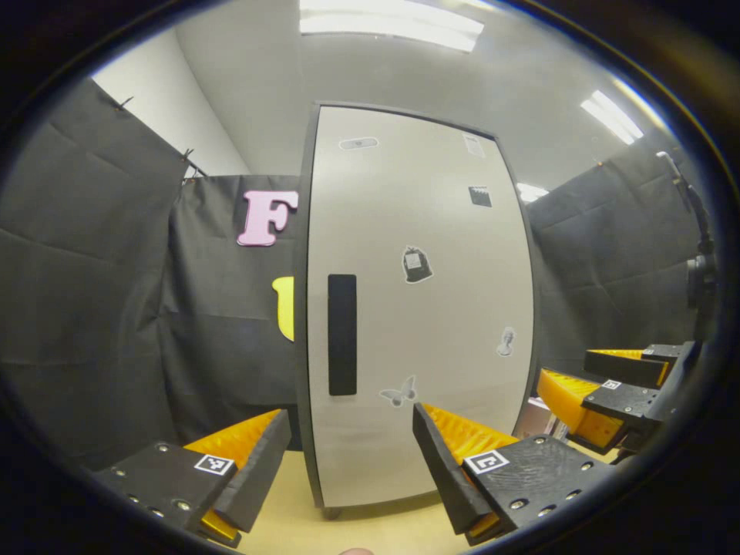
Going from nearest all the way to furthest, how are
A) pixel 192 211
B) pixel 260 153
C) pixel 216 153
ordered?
1. pixel 192 211
2. pixel 216 153
3. pixel 260 153

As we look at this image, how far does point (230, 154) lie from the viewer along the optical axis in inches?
72.25

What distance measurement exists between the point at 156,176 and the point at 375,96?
1722 millimetres

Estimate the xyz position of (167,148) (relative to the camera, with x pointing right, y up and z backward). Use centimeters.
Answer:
(-96.9, 74.7, -73.8)

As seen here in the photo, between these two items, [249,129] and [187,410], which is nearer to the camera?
[187,410]

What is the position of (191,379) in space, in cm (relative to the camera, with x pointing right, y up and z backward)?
(-65.2, -43.6, -66.4)

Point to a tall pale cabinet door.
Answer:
(422, 308)

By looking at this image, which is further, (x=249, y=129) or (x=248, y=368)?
(x=249, y=129)

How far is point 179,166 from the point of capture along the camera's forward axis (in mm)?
868

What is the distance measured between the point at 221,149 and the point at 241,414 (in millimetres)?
2267

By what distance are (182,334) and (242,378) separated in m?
0.302

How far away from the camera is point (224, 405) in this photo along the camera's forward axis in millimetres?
672

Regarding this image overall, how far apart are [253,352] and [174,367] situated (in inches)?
13.59

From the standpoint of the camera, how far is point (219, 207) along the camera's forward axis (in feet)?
3.128

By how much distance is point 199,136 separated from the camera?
121.3 centimetres

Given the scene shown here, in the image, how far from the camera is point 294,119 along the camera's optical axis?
1728mm

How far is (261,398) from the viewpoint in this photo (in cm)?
72.0

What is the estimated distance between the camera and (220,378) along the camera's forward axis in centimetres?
70.4
